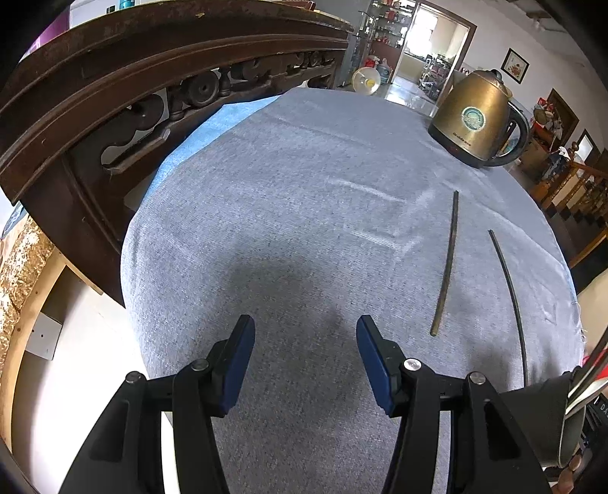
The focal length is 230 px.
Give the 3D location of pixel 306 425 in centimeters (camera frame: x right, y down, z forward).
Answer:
(0.2, 10.6, 12.4)

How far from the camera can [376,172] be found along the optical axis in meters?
0.270

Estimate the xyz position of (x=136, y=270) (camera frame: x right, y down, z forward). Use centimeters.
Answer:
(-13.6, 0.8, 15.4)

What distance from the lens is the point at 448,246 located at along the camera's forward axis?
226 millimetres

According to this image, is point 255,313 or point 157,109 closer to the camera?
point 255,313

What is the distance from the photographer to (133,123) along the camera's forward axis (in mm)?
172

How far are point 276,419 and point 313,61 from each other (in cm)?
74.6

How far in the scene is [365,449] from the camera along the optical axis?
0.385ft

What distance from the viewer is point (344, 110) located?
14.58 inches

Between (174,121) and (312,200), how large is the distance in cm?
22.1

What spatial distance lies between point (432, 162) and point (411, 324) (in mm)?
295

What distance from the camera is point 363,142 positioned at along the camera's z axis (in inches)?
12.16

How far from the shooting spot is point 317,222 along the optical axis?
0.210 meters

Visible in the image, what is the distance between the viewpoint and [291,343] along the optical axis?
152 mm

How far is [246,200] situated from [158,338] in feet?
0.468

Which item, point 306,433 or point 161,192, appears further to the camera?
point 161,192

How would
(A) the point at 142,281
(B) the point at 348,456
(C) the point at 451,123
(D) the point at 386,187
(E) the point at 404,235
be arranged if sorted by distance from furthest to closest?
(C) the point at 451,123
(D) the point at 386,187
(E) the point at 404,235
(A) the point at 142,281
(B) the point at 348,456

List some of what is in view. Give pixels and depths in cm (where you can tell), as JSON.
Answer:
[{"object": "carved dark wooden sideboard", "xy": [152, 87], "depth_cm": 15.9}, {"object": "round table", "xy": [304, 190], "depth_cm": 22.8}, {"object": "brass electric kettle", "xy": [475, 118], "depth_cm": 29.3}, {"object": "dark utensil holder", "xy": [547, 414]}]
